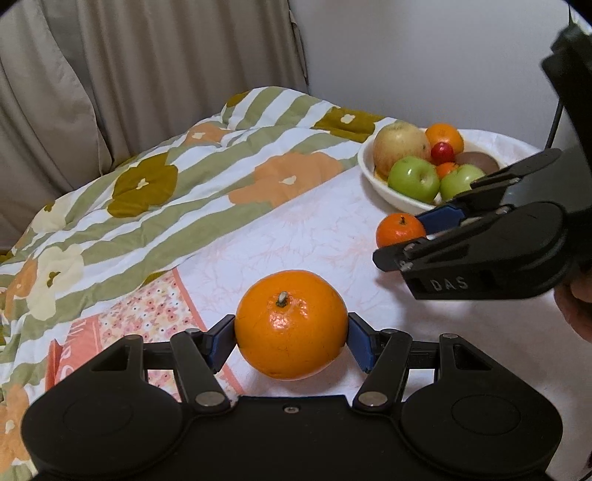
**Question:** How wide does the large orange at pixel (291, 325) measure? I need it in centimetres.
**Answer:** In reality, the large orange at pixel (291, 325) is 5.6 centimeters wide.

**Question:** Of the large orange at pixel (291, 325) and the mandarin at pixel (399, 230), which is a longer way from the camera?
**Answer:** Checking the large orange at pixel (291, 325) against the mandarin at pixel (399, 230), the farther from the camera turns out to be the mandarin.

**Question:** I'd like the distance from the camera to the white patterned cloth at pixel (303, 237). I need it in centimetres.
**Answer:** Seen from the camera, the white patterned cloth at pixel (303, 237) lies at a depth of 26.9 centimeters.

